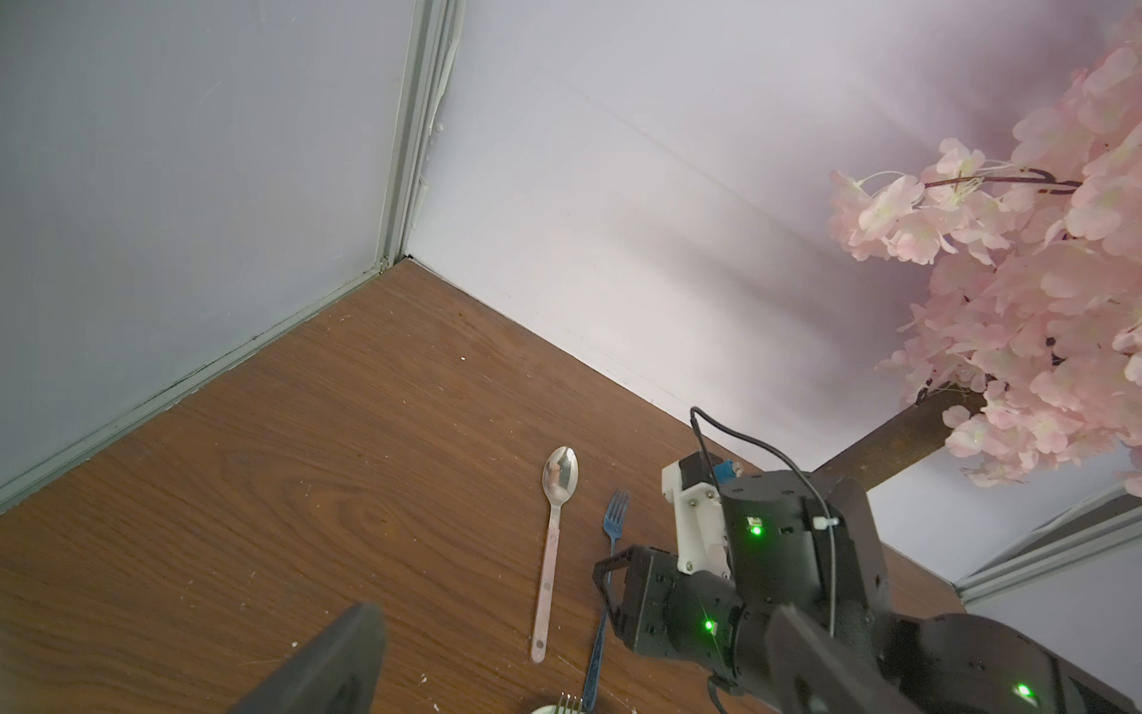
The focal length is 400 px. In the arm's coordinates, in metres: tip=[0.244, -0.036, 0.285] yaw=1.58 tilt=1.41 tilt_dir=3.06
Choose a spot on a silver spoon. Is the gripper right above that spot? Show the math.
Silver spoon: at (561, 469)
Going straight down, the gripper lands: below the picture
Error right in the picture ≈ 0.116 m
Error up in the picture ≈ 0.269 m
Picture right, in the arm's axes = (cos(yaw), sin(yaw)) = (cos(1.58), sin(1.58)) = (-0.009, 1.000)
Picture up, in the arm's axes = (-sin(yaw), cos(yaw)) = (-1.000, -0.009)
Move = error right × picture right + error up × picture up = 0.116 × (-0.009, 1.000) + 0.269 × (-1.000, -0.009) = (-0.270, 0.114) m
Goal = tip + move = (0.244, -0.036) + (-0.270, 0.114) = (-0.026, 0.078) m
Length of the move = √((-0.270)² + 0.114²) = 0.293 m
Lined up (within 0.02 m)? 0.293 ≥ 0.02, so no
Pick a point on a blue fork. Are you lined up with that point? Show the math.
Blue fork: at (616, 511)
Going straight down, the gripper lands: below the picture
Error right in the picture ≈ 0.205 m
Error up in the picture ≈ 0.260 m
Picture right, in the arm's axes = (cos(yaw), sin(yaw)) = (cos(1.58), sin(1.58)) = (-0.009, 1.000)
Picture up, in the arm's axes = (-sin(yaw), cos(yaw)) = (-1.000, -0.009)
Move = error right × picture right + error up × picture up = 0.205 × (-0.009, 1.000) + 0.260 × (-1.000, -0.009) = (-0.262, 0.203) m
Goal = tip + move = (0.244, -0.036) + (-0.262, 0.203) = (-0.018, 0.167) m
Length of the move = √((-0.262)² + 0.203²) = 0.331 m
Lined up (within 0.02 m)? 0.331 ≥ 0.02, so no
